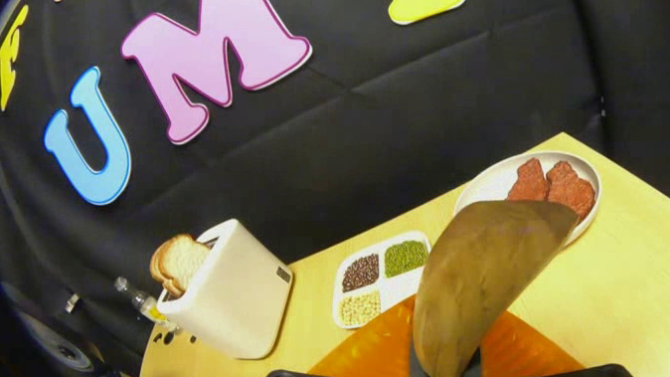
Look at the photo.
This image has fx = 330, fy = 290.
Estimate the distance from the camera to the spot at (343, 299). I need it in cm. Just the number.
42
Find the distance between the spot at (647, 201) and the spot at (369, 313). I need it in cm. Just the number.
37
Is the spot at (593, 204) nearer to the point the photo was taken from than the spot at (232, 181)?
yes
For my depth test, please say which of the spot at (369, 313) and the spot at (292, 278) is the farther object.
spot at (292, 278)
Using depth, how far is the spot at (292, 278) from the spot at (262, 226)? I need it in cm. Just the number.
18
